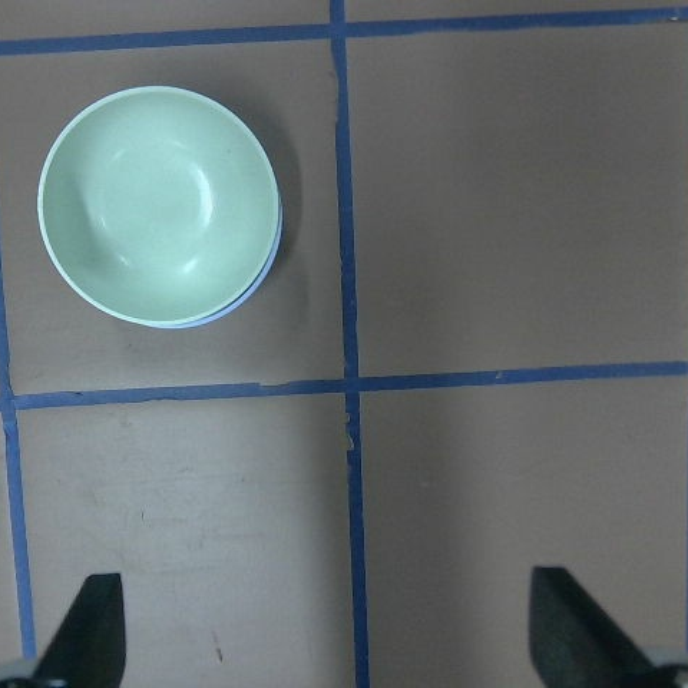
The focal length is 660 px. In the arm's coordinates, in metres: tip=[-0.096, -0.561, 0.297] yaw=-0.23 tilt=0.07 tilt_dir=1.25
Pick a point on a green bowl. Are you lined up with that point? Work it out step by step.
Green bowl: at (159, 214)
Going straight down, the gripper lands at: (289, 410)
Error right in the picture ≈ -0.084 m
Error up in the picture ≈ 0.135 m
Picture right, in the arm's axes = (cos(yaw), sin(yaw)) = (cos(-0.23), sin(-0.23)) = (0.974, -0.228)
Picture up, in the arm's axes = (-sin(yaw), cos(yaw)) = (0.228, 0.974)
Move = error right × picture right + error up × picture up = -0.084 × (0.974, -0.228) + 0.135 × (0.228, 0.974) = (-0.051, 0.151) m
New position = tip + move = (-0.096, -0.561) + (-0.051, 0.151) = (-0.147, -0.410) m
Length of the move = √((-0.051)² + 0.151²) = 0.159 m
Lined up (within 0.02 m)? 0.159 ≥ 0.02, so no
